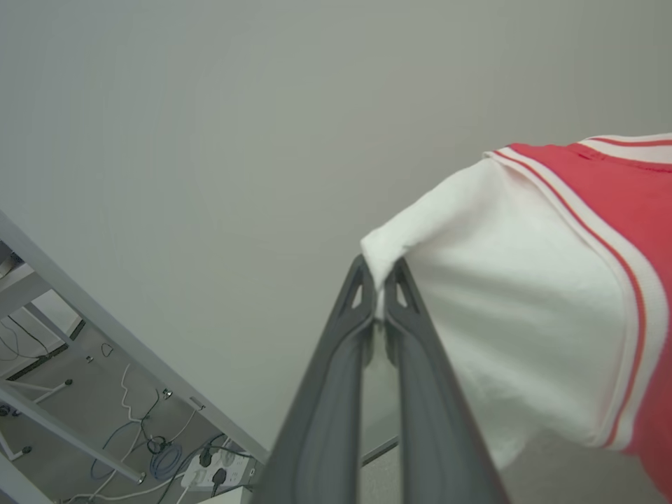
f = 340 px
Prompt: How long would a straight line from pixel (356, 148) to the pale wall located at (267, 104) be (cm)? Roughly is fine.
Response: ~12 cm

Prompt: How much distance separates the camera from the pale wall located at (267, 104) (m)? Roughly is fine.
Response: ~0.42 m

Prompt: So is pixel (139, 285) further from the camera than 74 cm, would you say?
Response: no

